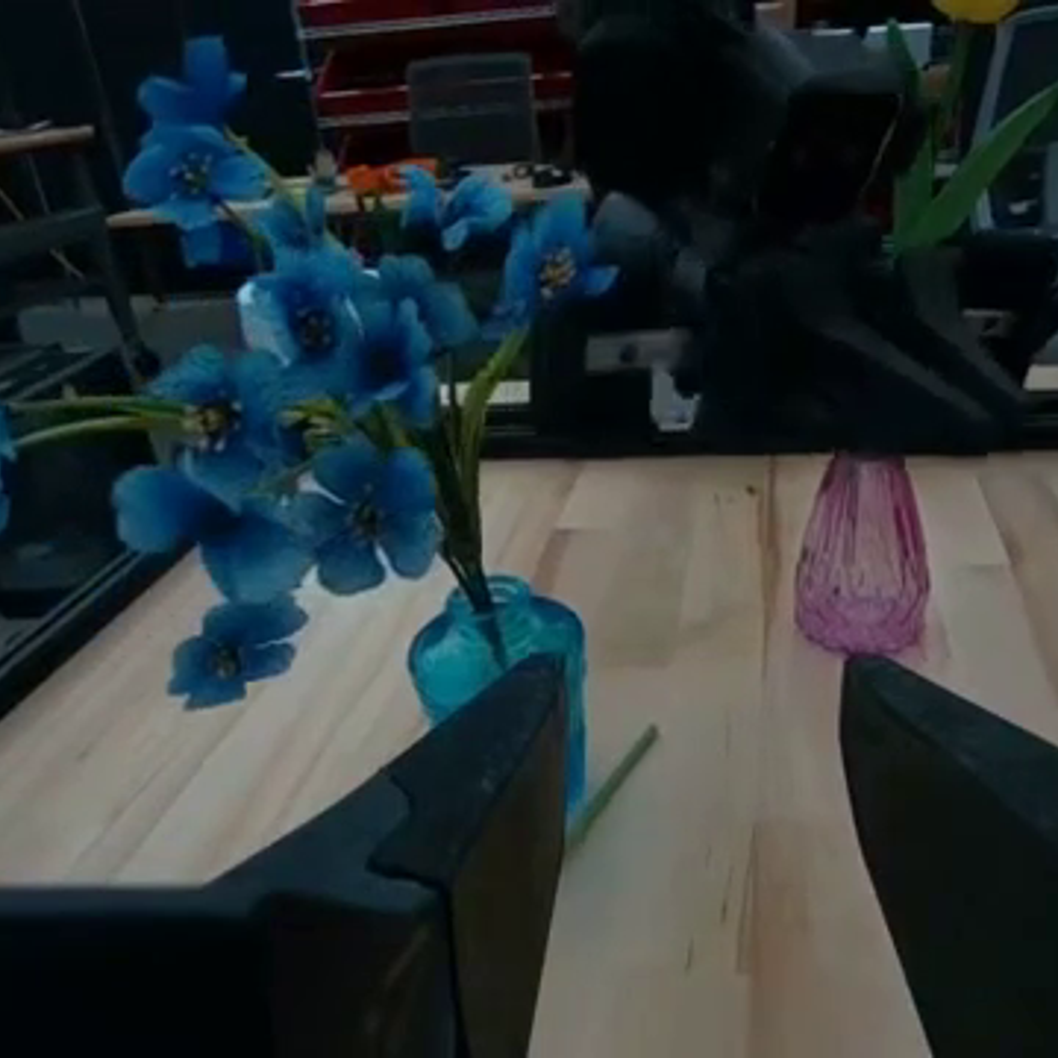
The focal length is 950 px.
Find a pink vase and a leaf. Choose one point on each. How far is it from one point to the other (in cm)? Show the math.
Pink vase: at (862, 577), depth ~ 45.6 cm
Leaf: at (959, 192), depth ~ 37.5 cm
Gap across the image ~ 15.7 cm
Depth gap = 45.6 - 37.5 = 8.1 cm
Straight-line distance = sqrt(gap across the image**2 + depth gap**2) = sqrt(15.7**2 + 8.1**2) = 17.7 cm
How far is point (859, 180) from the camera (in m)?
0.299
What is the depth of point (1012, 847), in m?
0.069
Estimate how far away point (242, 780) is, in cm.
42.8
